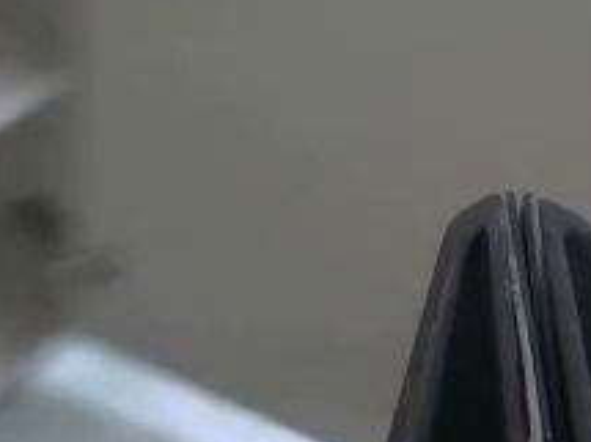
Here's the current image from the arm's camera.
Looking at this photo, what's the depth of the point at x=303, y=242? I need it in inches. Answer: approximately 23.7 inches
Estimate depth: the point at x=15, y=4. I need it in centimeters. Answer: approximately 59.2 centimeters
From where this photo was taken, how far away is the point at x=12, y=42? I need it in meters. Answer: approximately 0.614 meters
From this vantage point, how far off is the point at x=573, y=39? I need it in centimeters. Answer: approximately 42.7 centimeters
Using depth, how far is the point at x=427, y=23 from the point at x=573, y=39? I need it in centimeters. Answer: approximately 7.6 centimeters
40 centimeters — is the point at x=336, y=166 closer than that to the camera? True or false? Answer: false
